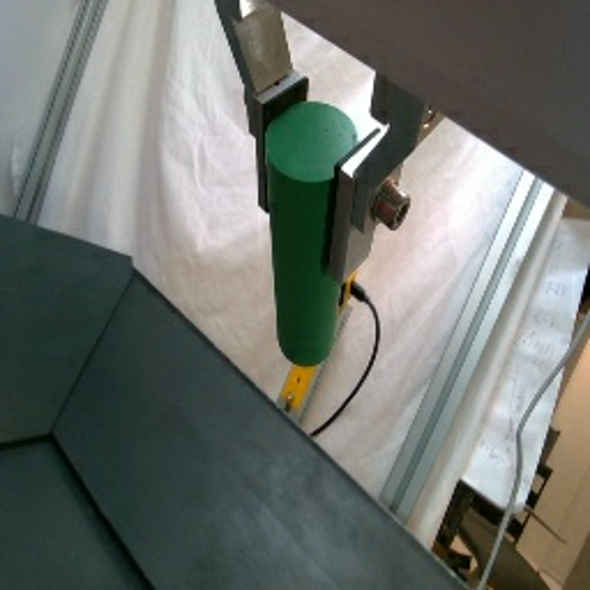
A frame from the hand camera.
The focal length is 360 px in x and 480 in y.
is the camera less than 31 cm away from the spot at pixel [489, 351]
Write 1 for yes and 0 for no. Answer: 0
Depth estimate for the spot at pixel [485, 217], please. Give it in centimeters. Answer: about 48.6 cm
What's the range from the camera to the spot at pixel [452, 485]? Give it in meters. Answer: about 0.453 m
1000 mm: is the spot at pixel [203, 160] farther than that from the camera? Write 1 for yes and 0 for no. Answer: 0
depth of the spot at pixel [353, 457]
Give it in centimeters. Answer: about 51.8 cm
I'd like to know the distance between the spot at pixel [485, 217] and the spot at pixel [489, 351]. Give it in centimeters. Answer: about 13.8 cm
